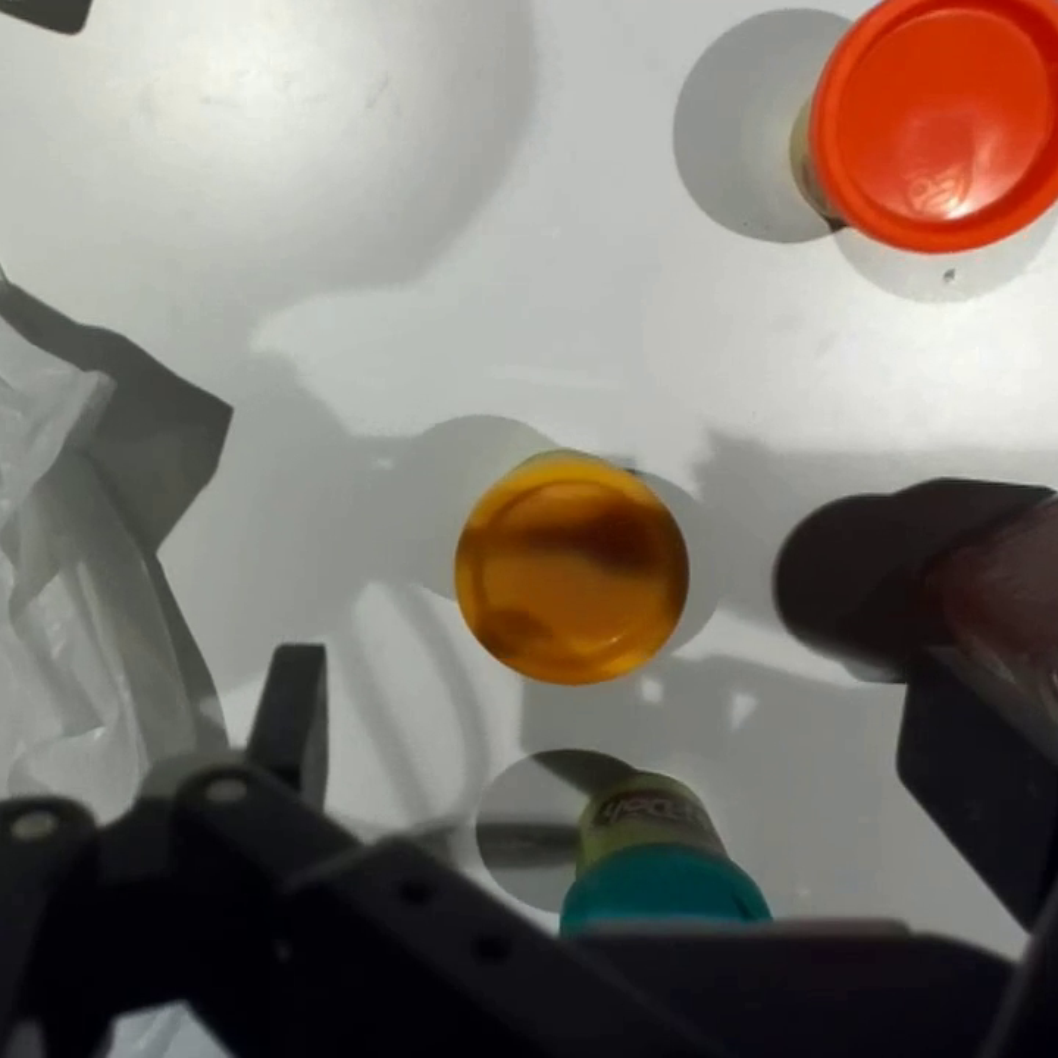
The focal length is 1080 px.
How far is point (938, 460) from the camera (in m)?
0.273
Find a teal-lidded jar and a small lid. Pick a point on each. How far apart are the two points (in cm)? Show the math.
Teal-lidded jar: pixel (656, 872), depth ~ 24.7 cm
Small lid: pixel (570, 545), depth ~ 23.7 cm
Offset across the image ~ 7.8 cm
Depth offset = 24.7 - 23.7 = 1.0 cm
Total distance = sqrt(offset across the image**2 + depth offset**2) = sqrt(7.8**2 + 1.0**2) = 7.9 cm
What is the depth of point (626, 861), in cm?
25.0
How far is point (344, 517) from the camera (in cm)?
29.4
